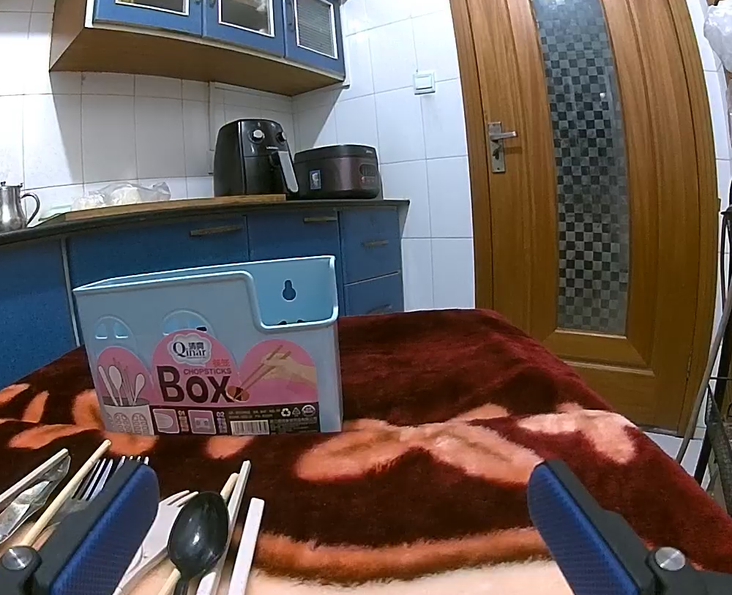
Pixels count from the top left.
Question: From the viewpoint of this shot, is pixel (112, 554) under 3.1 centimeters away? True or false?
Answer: False.

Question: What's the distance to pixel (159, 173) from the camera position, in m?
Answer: 1.360 meters.

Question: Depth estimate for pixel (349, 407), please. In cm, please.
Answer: 34.5 centimeters.

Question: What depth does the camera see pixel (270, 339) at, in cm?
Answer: 27.7 centimeters.

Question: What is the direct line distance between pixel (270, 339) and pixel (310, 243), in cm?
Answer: 101.5 centimeters.

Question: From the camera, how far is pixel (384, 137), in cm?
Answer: 168.4 centimeters.

